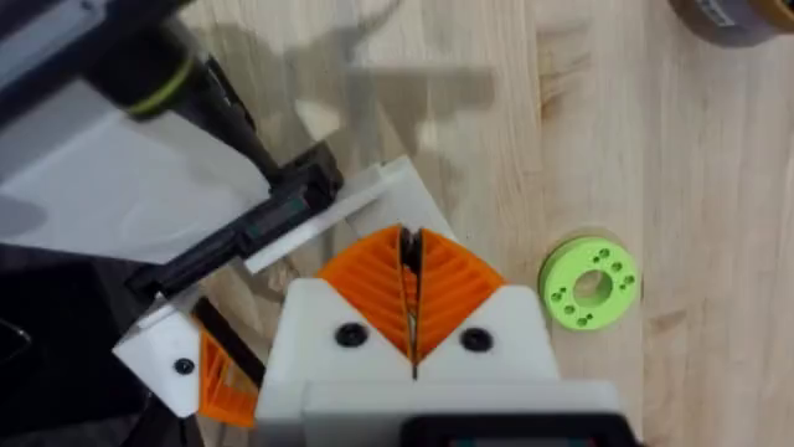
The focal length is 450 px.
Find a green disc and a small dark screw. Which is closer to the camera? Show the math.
Green disc: pixel (591, 261), depth ≈ 40.4 cm
Small dark screw: pixel (351, 335), depth ≈ 12.6 cm
Comparison: 12.6 < 40.4
Answer: small dark screw
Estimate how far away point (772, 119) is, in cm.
40.2
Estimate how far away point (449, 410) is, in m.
0.099
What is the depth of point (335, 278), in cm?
14.9
